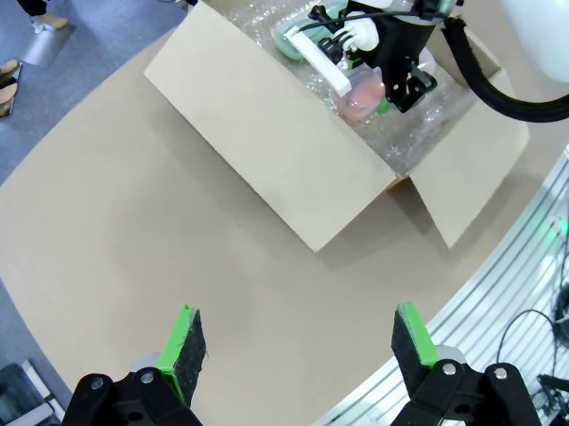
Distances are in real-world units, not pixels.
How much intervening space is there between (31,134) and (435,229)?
5.937ft

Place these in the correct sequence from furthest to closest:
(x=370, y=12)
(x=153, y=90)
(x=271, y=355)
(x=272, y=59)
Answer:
(x=153, y=90), (x=271, y=355), (x=272, y=59), (x=370, y=12)

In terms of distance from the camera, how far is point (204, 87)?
0.405m

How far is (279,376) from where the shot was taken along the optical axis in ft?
1.377

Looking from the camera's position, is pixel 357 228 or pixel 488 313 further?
pixel 488 313

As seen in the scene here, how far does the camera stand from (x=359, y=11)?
0.271 metres

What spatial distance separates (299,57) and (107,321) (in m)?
0.462

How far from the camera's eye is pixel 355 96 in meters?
0.411

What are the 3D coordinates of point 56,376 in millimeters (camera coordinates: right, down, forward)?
(-1061, 753, 1209)

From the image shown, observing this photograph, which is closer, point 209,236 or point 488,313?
point 209,236

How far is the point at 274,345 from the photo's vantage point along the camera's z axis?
42.6cm

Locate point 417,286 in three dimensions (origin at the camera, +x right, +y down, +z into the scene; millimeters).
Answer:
(184, 102, 444)

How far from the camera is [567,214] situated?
2.038 ft

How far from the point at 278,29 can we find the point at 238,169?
23.6 cm

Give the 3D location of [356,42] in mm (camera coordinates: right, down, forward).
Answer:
(66, -155, 282)

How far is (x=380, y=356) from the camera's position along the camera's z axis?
429 mm

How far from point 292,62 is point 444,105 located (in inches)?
9.41

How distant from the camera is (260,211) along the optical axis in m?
0.449

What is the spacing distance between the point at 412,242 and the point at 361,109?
19.4cm

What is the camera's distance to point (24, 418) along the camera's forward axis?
91.8cm

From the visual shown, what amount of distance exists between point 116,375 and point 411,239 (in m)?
0.460

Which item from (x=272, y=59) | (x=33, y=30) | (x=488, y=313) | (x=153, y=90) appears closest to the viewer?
(x=272, y=59)

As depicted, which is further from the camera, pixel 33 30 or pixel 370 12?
pixel 33 30
